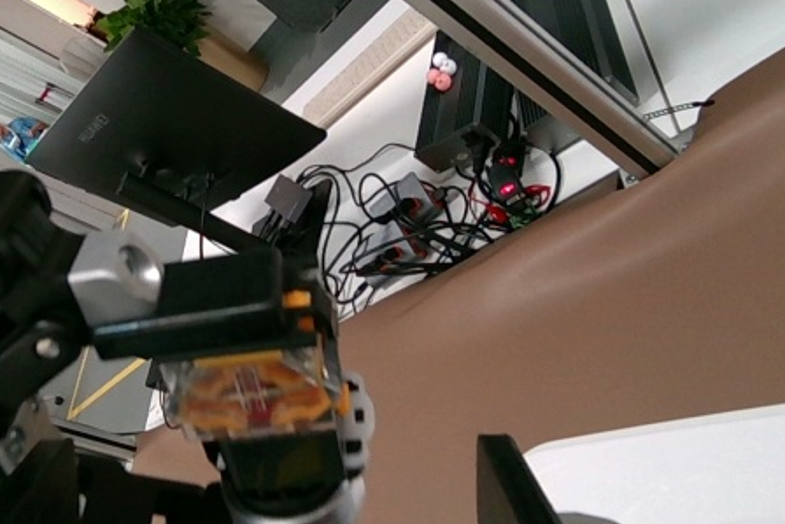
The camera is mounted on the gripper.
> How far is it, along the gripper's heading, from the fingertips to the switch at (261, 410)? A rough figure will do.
0.06m
